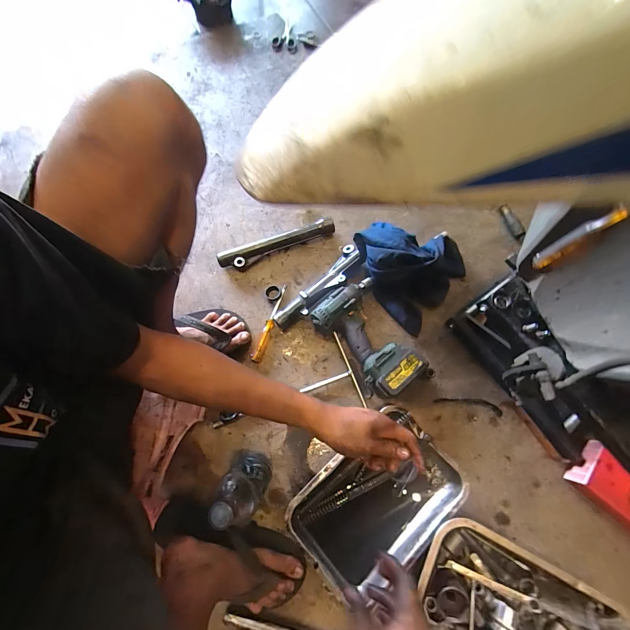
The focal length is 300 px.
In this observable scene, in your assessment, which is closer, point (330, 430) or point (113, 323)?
point (113, 323)

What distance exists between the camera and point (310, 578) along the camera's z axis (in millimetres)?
536

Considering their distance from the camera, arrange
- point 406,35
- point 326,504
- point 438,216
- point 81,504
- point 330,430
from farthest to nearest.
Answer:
point 438,216 → point 326,504 → point 330,430 → point 81,504 → point 406,35

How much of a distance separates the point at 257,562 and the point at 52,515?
0.369 metres

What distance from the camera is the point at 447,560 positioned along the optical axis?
1.743 ft

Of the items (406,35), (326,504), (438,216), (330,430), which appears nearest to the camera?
(406,35)

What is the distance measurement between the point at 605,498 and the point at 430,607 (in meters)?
0.386

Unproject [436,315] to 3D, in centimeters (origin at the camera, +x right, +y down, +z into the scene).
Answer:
(27.6, 0.1, 67.5)

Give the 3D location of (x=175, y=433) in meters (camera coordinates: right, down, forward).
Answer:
(-0.245, 0.209, 0.521)

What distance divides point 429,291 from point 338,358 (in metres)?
0.279

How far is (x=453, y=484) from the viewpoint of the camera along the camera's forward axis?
57.7 centimetres

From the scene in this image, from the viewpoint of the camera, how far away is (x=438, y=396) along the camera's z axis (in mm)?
651

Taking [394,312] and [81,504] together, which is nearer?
[81,504]

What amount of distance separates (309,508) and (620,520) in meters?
0.595

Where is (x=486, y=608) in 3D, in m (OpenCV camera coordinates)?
(0.305, 0.524, 0.528)

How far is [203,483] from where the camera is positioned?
57.4 centimetres

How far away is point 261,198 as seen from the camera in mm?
166

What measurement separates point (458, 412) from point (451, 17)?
2.138 feet

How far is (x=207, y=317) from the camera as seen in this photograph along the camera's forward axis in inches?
25.78

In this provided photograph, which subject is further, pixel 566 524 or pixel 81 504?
pixel 566 524

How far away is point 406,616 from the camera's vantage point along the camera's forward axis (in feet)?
0.922

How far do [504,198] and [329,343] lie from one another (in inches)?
22.06

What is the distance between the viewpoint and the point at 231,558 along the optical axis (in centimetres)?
48.2
